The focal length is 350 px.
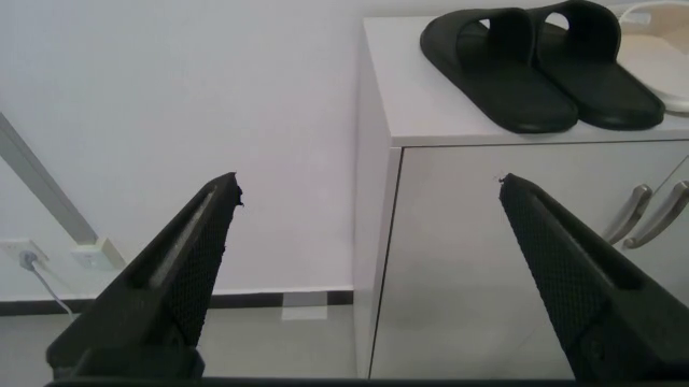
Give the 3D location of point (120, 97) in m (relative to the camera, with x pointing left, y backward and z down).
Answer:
(0.280, -0.440, -0.129)

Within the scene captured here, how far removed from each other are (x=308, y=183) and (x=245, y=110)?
0.493 feet

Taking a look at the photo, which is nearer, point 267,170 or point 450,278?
point 450,278

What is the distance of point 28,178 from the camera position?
0.51 metres

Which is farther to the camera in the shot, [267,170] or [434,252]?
[267,170]

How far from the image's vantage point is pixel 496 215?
27.1 centimetres

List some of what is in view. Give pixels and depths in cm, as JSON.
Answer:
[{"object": "black slippers", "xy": [544, 59], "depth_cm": 26.8}]

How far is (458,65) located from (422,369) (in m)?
0.45

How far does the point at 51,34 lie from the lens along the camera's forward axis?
387 millimetres

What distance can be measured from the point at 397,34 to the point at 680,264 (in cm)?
37.6

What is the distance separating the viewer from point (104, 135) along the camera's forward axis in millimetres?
477

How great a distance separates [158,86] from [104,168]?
175 millimetres

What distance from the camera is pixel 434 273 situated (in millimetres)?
325

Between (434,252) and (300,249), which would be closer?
(434,252)

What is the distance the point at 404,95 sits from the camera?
248 millimetres

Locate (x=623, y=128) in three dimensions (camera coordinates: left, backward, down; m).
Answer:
(-0.181, -0.222, -0.045)

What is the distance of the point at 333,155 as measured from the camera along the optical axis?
1.698ft

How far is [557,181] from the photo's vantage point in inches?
9.81
